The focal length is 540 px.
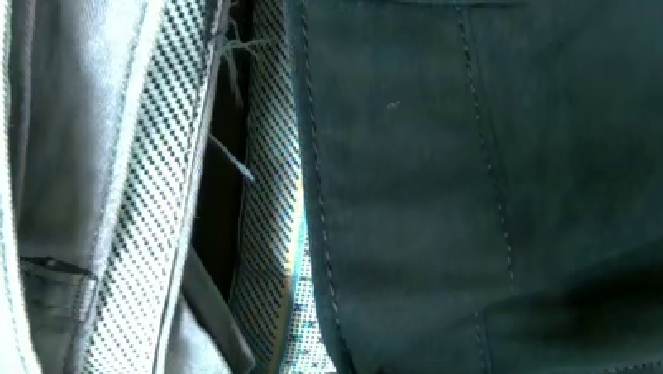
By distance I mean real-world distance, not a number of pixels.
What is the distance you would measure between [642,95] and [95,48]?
0.135 m

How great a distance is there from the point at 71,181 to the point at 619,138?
0.137 metres

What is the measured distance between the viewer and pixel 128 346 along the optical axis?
0.401ft

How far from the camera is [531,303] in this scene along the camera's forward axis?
0.147m

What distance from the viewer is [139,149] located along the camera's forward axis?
11.2cm

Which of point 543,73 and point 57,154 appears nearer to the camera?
point 57,154

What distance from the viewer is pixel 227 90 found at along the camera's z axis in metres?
0.131

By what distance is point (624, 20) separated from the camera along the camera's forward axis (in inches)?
5.43

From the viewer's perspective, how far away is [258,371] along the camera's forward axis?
0.151m

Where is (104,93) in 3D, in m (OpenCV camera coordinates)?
(-0.042, -0.017, 0.103)

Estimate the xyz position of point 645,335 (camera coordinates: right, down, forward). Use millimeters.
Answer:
(95, 45, 154)

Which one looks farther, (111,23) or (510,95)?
(510,95)

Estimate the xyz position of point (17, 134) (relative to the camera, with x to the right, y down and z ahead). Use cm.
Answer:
(-5.5, -0.9, 9.8)

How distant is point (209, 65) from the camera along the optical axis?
0.112 metres

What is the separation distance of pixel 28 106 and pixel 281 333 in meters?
0.085

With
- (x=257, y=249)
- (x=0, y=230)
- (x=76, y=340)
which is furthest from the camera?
(x=257, y=249)

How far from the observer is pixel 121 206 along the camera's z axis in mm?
115

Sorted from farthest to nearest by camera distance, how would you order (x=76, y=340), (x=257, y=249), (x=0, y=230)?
1. (x=257, y=249)
2. (x=76, y=340)
3. (x=0, y=230)

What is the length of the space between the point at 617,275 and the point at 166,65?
13.5 centimetres

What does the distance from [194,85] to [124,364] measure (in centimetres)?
6.5

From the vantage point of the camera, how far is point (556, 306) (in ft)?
0.490

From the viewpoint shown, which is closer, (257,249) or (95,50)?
(95,50)

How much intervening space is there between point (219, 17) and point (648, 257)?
136 mm
